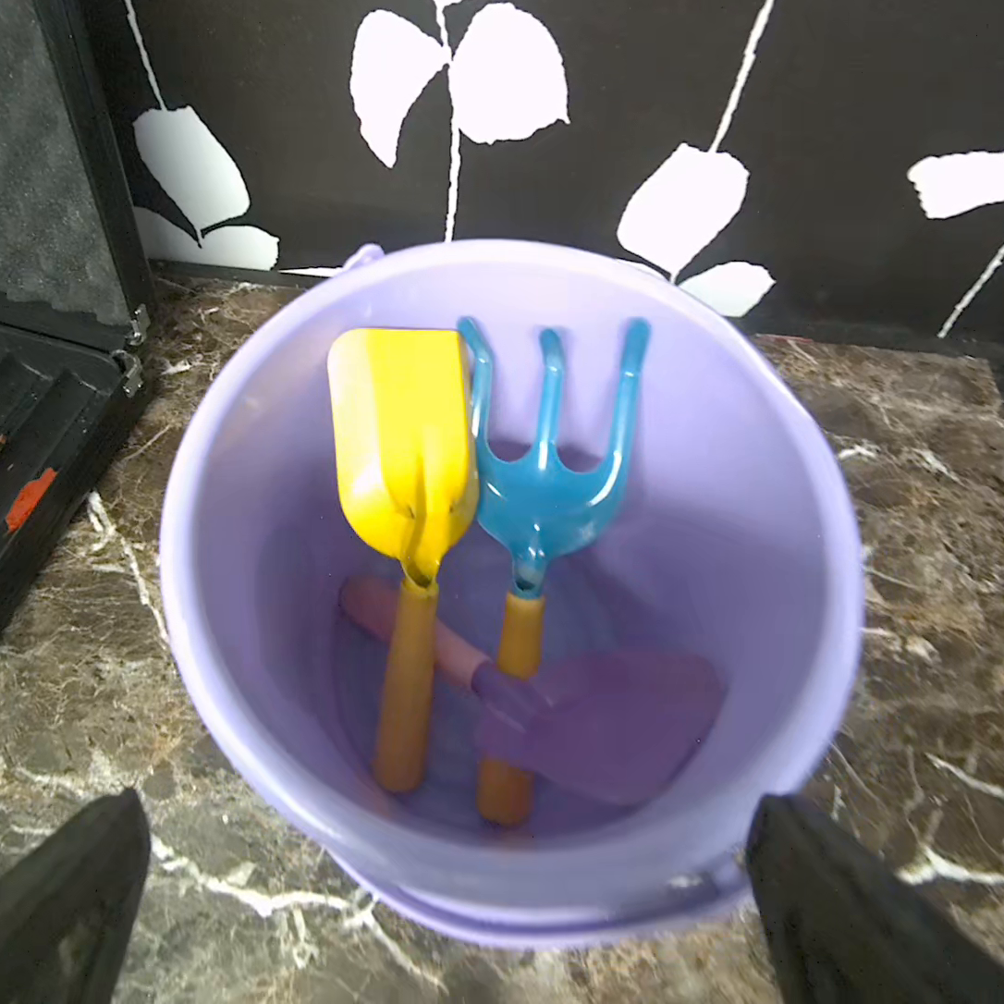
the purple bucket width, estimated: 20.0 cm.
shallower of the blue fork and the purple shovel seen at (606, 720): The purple shovel.
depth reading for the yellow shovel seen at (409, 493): 25.1 cm.
